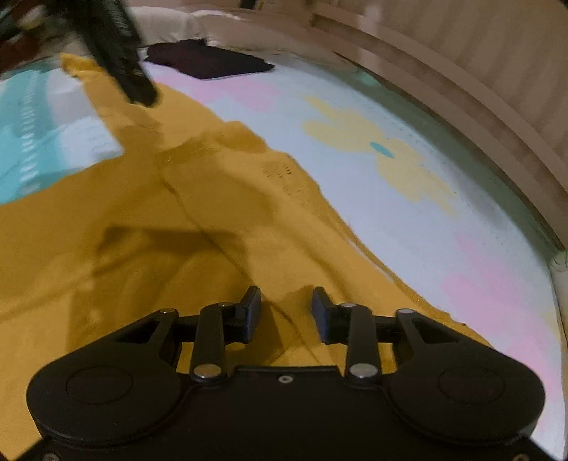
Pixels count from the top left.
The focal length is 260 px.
- i need the depth for pixel (92, 99)
Answer in mm.
- 237 mm
- What distance separates pixel (458, 165) from the camera, in mm?
- 588 mm
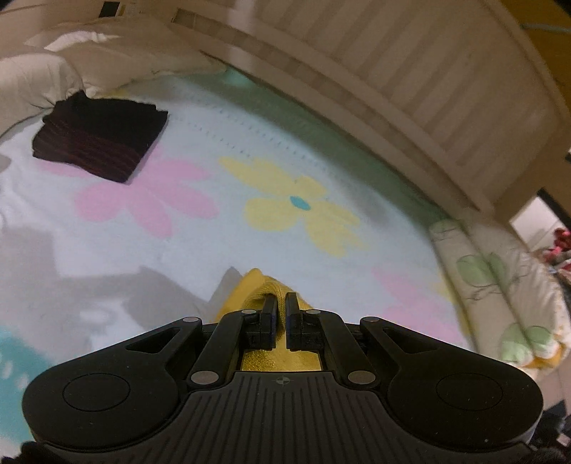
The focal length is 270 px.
- i need the depth for pixel (291, 379)
Answer in mm.
- 63 mm
- What distance separates pixel (340, 111) from the camera, in mm?
- 922 mm
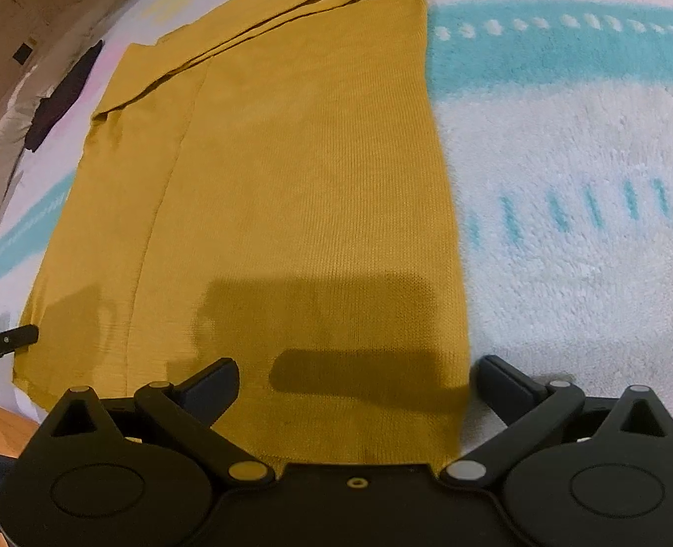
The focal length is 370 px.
- i need the depth for pixel (564, 122)
Answer in mm.
- 143 mm
- What distance separates pixel (390, 170) from the camera, in mm?
- 166 mm
